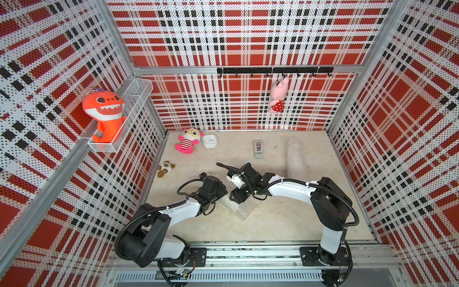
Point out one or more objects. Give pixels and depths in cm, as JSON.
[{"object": "brown white plush dog", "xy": [166, 167], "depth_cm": 101.4}, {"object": "white alarm clock", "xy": [210, 141], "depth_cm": 114.2}, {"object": "pink striped plush doll", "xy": [190, 137], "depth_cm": 111.8}]
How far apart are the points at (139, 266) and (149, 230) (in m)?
0.086
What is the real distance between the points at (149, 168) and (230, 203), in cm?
60.5
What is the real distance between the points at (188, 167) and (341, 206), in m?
0.828
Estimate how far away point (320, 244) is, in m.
0.646
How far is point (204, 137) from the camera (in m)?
1.152
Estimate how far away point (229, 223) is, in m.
0.848
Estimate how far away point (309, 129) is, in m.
1.267
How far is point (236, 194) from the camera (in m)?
0.771
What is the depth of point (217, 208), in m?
0.883
